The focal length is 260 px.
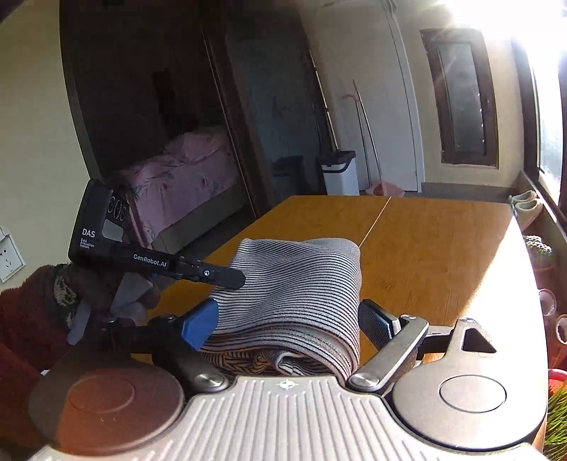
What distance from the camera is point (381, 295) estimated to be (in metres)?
0.31

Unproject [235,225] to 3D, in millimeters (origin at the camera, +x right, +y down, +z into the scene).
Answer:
(-388, -117, 1973)

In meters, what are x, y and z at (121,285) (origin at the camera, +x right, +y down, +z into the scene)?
(-0.166, 0.045, 0.224)

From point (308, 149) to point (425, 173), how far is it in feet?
3.21

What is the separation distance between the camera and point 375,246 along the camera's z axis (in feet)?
1.32

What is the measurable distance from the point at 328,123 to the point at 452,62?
43.81 inches

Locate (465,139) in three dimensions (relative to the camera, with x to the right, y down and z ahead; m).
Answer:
(1.308, -0.743, 1.497)

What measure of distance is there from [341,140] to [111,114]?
1783 millimetres

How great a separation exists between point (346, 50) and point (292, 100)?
23.92 inches

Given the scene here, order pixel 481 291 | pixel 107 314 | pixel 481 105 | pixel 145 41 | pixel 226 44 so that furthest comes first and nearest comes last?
pixel 145 41 > pixel 481 105 > pixel 226 44 > pixel 481 291 > pixel 107 314

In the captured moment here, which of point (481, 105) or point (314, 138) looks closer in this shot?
point (481, 105)

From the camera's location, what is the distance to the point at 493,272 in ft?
0.89

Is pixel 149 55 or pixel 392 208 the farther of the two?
pixel 149 55

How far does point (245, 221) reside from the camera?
2006mm

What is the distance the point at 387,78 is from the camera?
5.004 feet

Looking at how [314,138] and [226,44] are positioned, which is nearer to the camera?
[226,44]

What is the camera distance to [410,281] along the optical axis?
31.2 cm

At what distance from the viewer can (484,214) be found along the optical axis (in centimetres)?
39.2

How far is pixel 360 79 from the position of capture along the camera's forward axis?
5.323 feet

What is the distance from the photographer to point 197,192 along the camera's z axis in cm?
177.8

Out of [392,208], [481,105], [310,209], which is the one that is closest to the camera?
[392,208]

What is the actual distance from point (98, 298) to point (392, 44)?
6.739 feet

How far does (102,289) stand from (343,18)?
7.015 feet
